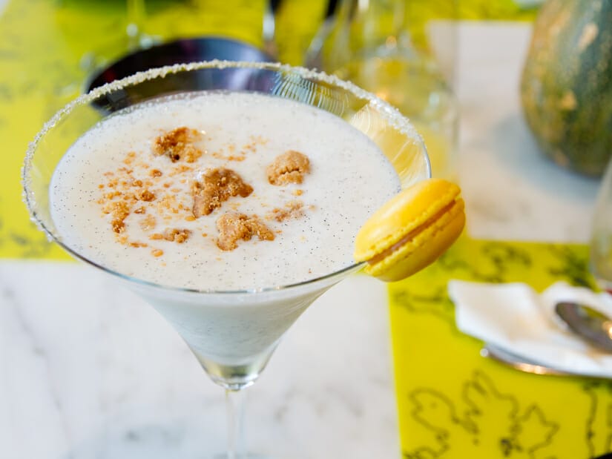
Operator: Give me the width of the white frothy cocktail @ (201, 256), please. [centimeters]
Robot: 10.3 centimeters
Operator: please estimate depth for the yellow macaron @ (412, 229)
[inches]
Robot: 12.2 inches
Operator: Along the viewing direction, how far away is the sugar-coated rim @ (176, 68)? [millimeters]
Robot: 383 millimeters
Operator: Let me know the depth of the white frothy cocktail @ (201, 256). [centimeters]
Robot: 32.3 centimeters
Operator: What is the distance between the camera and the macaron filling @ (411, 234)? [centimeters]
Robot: 31.3 centimeters
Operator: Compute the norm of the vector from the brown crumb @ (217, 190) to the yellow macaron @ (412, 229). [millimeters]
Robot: 64 millimeters
